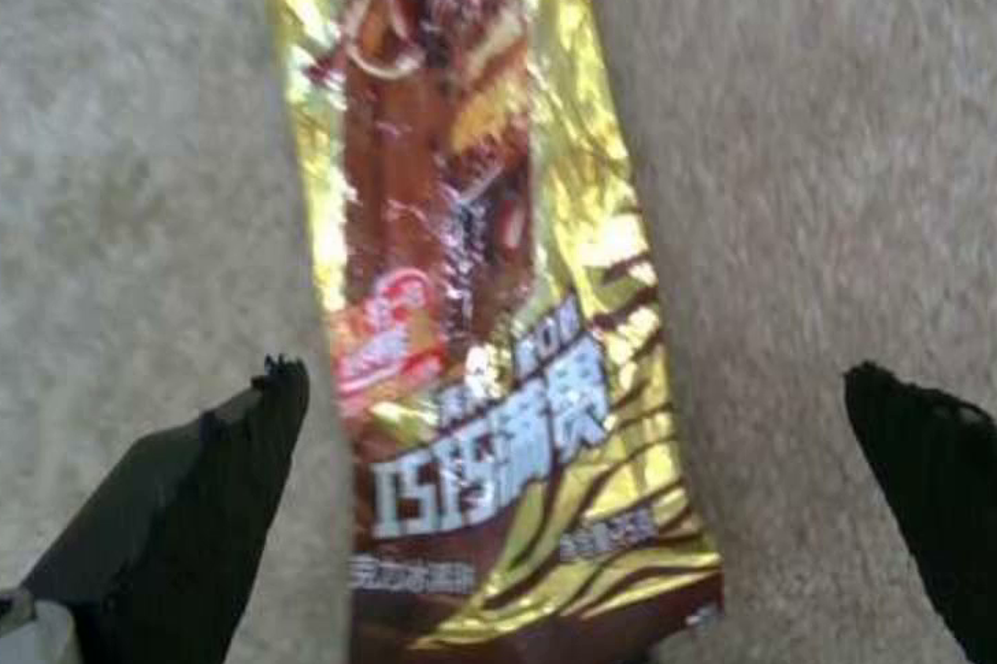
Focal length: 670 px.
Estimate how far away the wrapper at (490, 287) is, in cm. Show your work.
Physical size: about 7.4 cm
Edge pixels: (321, 306), (655, 270)
Size in pixels = sqrt((655 - 321)^2 + (306 - 270)^2) = 336 px
Depth = focal length * physical size / size in pixels = 670 * 7.4 / 336 = 14.8 cm
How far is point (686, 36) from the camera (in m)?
0.158
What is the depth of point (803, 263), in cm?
15.3
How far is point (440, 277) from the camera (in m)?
0.147
